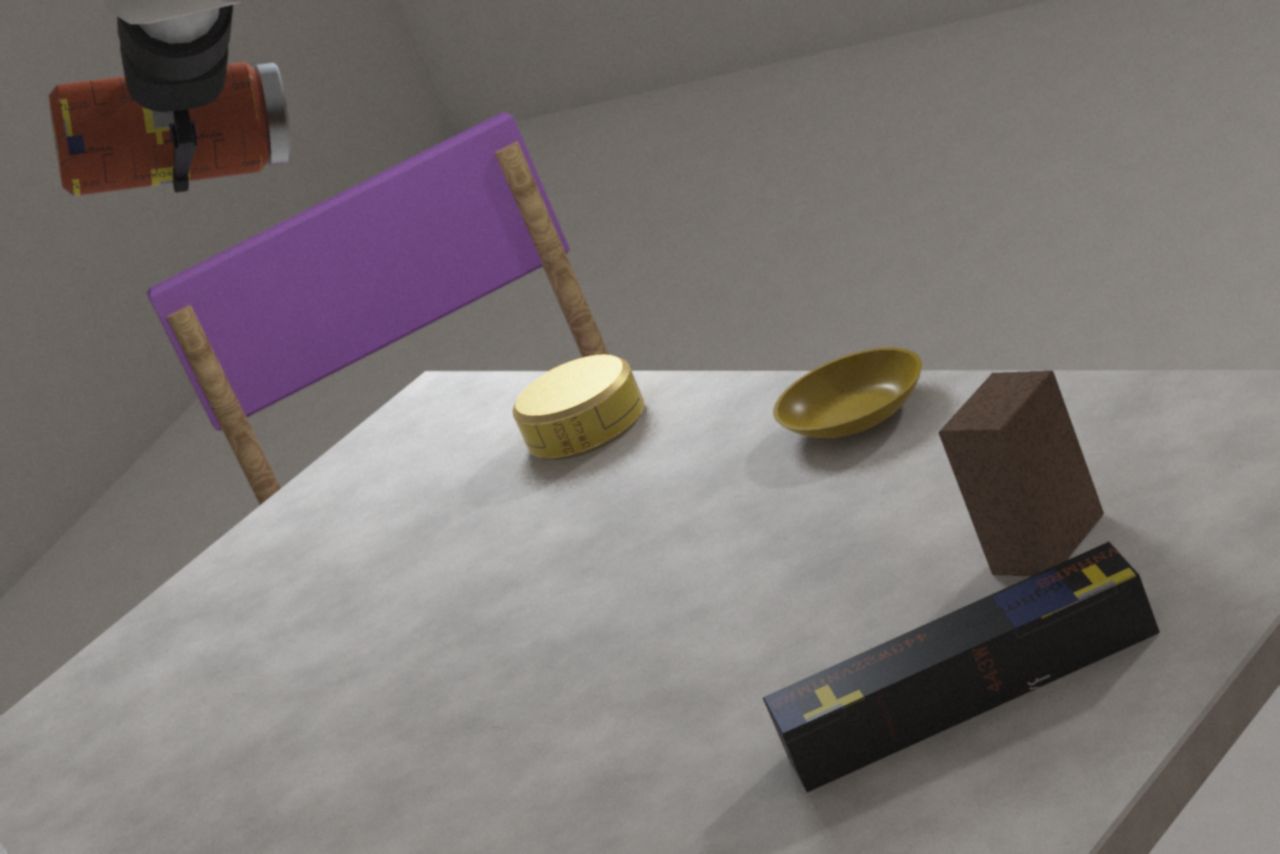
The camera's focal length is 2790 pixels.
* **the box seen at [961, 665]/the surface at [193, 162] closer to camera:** box seen at [961, 665]
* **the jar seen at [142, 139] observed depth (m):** 1.74
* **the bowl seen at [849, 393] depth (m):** 1.76
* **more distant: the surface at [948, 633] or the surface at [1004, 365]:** surface at [1004, 365]
